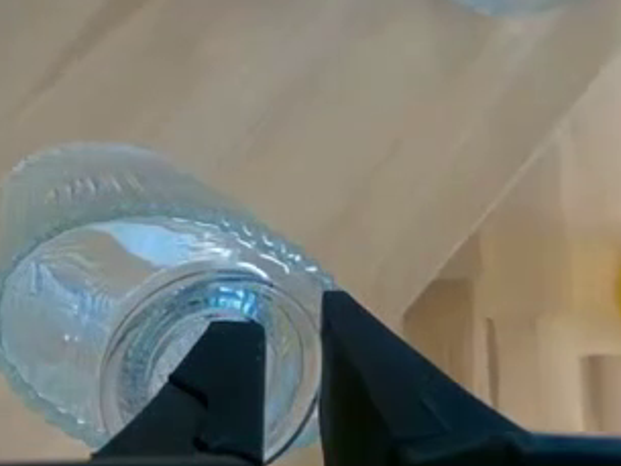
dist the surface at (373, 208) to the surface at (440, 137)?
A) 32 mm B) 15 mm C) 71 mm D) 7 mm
A
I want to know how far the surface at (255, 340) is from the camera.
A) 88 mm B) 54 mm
A
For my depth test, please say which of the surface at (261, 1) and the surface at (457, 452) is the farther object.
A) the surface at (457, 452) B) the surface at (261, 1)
B
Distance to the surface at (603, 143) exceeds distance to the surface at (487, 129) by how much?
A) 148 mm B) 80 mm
A
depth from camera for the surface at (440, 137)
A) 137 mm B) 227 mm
B
